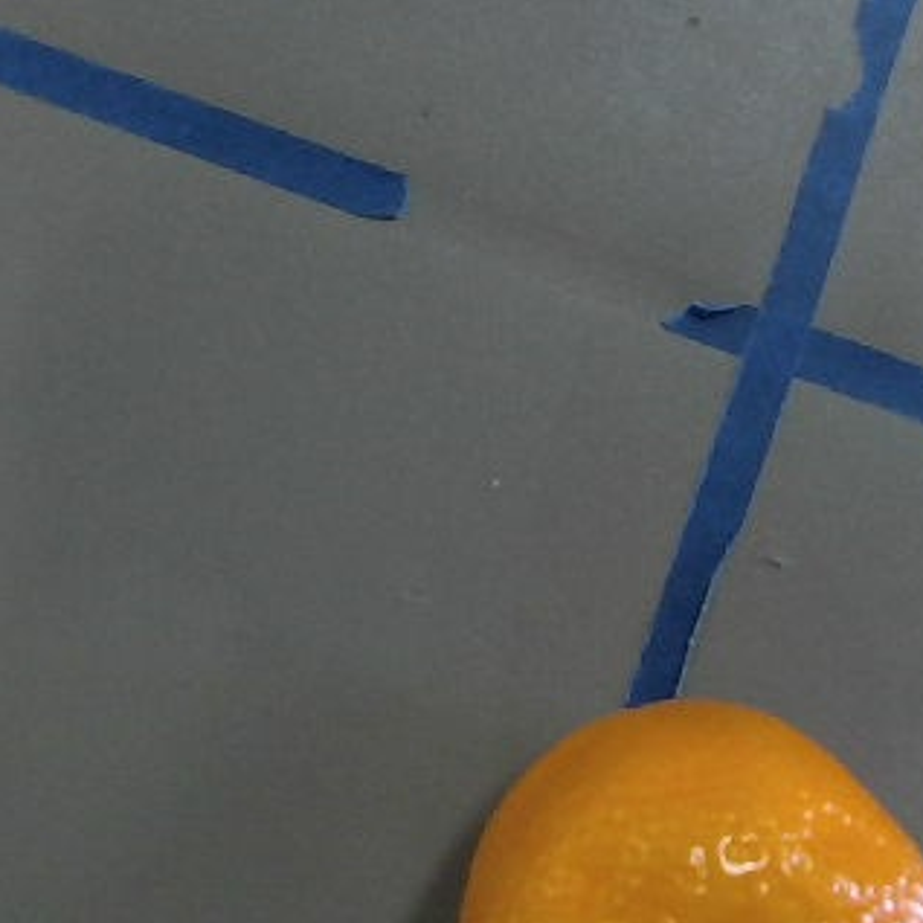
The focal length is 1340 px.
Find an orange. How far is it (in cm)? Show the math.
Pixel: (686, 834)
Endpoints: (483, 835), (907, 835)
Size in the image = 907 - 483 = 424 px
Actual size: about 6.4 cm
Depth = focal length * actual size / size in the image = 1340 * 6.4 / 424 = 20.2 cm
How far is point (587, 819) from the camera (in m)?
0.189
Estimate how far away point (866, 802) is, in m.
0.206
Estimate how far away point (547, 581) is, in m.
0.234
